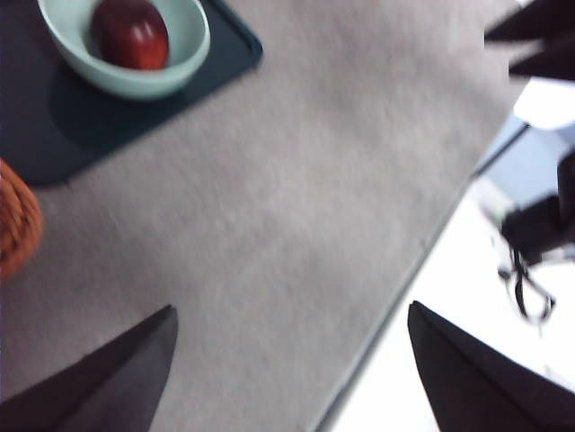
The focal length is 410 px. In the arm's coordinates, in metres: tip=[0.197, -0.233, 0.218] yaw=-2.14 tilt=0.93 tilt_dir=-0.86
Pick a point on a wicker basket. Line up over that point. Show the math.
Wicker basket: pixel (21, 215)
Spot straight below the gripper: (191, 393)
Error right in the image ≈ -0.115 m
Error up in the image ≈ 0.077 m
Image right, in the arm's axes = (cos(yaw), sin(yaw)) = (cos(-2.14), sin(-2.14)) = (-0.539, -0.842)
Image up, in the arm's axes = (-sin(yaw), cos(yaw)) = (0.842, -0.539)
Move = error right × image right + error up × image up = -0.115 × (-0.539, -0.842) + 0.077 × (0.842, -0.539) = (0.127, 0.055) m
Goal = tip + move = (0.197, -0.233) + (0.127, 0.055) = (0.324, -0.178) m
Length of the move = √(0.127² + 0.055²) = 0.138 m
Lined up already (within 0.02 m)? 0.138 ≥ 0.02, so no
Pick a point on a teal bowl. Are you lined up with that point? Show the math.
Teal bowl: pixel (66, 17)
Spot straight below the gripper: (191, 393)
Error right in the image ≈ -0.140 m
Error up in the image ≈ 0.264 m
Image right, in the arm's axes = (cos(yaw), sin(yaw)) = (cos(-2.14), sin(-2.14)) = (-0.539, -0.842)
Image up, in the arm's axes = (-sin(yaw), cos(yaw)) = (0.842, -0.539)
Move = error right × image right + error up × image up = -0.140 × (-0.539, -0.842) + 0.264 × (0.842, -0.539) = (0.298, -0.024) m
Goal = tip + move = (0.197, -0.233) + (0.298, -0.024) = (0.495, -0.257) m
Length of the move = √(0.298² + (-0.024)²) = 0.299 m
Lined up (within 0.02 m)? 0.299 ≥ 0.02, so no
